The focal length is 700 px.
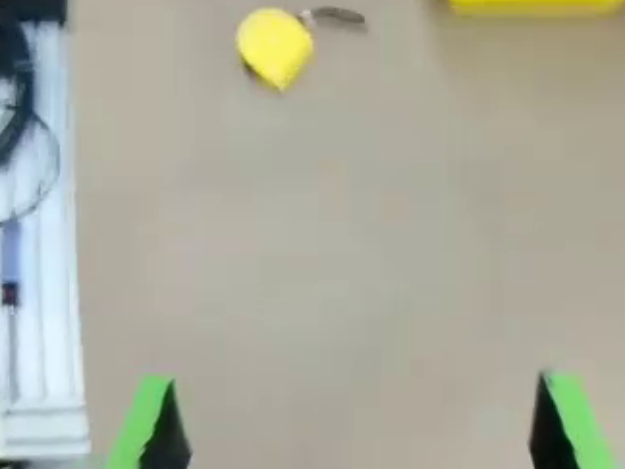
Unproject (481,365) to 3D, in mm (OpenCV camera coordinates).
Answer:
(140, 112, 570)

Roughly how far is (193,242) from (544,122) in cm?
33.8

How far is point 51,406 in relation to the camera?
665mm

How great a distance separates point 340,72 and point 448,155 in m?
0.122

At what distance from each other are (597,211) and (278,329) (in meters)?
0.309

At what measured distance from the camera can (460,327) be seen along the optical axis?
1.889 feet

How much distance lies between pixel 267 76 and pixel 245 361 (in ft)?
0.783

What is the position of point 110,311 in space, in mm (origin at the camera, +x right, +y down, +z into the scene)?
(-163, 64, 549)

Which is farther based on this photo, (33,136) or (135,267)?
(33,136)

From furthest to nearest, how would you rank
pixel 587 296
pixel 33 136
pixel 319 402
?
pixel 33 136 > pixel 587 296 > pixel 319 402

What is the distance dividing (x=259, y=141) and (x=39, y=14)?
35.5 centimetres

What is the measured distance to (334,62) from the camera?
0.616 m

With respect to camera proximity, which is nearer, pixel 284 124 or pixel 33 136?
pixel 284 124

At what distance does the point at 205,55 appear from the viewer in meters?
0.606

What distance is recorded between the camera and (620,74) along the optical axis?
0.644 metres

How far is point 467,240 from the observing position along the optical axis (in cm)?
59.3

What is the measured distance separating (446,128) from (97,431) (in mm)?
394

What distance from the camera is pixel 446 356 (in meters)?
0.569

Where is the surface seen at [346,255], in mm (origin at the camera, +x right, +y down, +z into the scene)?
(28, 18, 580)

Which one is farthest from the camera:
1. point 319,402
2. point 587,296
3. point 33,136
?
point 33,136

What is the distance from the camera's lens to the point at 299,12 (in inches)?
24.52

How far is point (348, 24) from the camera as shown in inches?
24.67

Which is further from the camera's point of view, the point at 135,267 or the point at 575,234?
the point at 575,234
